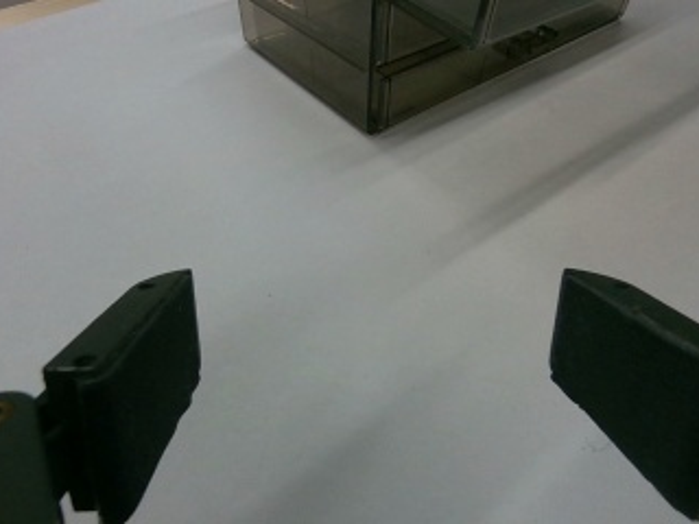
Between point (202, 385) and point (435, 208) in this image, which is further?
point (435, 208)

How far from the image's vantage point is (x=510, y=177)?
9.52 inches

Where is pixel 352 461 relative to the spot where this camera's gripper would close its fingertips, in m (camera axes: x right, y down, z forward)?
(-0.005, 0.057, 0.039)

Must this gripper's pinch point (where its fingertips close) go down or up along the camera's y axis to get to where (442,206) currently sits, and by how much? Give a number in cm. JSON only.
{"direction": "up", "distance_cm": 3.4}

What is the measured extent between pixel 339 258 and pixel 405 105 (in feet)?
0.361

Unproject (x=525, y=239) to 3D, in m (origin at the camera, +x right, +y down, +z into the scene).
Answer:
(0.079, -0.010, 0.216)

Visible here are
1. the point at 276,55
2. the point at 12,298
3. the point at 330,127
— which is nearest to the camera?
the point at 12,298

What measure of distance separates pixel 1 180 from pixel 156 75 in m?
0.115

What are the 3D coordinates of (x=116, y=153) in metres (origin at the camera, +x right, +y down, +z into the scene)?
(-0.124, -0.058, 0.249)

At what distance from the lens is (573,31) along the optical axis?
0.329m

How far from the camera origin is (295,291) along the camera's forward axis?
0.195 metres

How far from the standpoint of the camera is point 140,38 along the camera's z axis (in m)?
0.331

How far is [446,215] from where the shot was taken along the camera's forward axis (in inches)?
8.83

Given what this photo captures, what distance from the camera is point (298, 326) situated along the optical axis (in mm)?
184

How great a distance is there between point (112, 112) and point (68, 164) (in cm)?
4.8

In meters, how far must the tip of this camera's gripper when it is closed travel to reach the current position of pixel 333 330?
0.073

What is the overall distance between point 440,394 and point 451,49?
7.46 inches

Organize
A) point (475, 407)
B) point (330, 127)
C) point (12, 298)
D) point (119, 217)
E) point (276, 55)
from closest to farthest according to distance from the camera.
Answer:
1. point (475, 407)
2. point (12, 298)
3. point (119, 217)
4. point (330, 127)
5. point (276, 55)

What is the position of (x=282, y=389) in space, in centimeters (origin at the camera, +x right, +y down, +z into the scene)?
(-2.4, 4.5, 16.8)

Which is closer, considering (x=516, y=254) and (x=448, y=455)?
(x=448, y=455)

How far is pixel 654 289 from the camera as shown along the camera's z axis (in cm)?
19.9

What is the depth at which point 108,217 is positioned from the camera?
0.720ft

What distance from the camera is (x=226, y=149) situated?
9.98 inches

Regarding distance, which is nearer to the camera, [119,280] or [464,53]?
[119,280]

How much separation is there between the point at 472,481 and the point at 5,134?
0.291 m

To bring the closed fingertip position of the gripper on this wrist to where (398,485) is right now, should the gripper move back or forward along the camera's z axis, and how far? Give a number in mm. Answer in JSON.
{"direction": "forward", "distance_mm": 35}

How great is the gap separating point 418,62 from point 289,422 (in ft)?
0.633
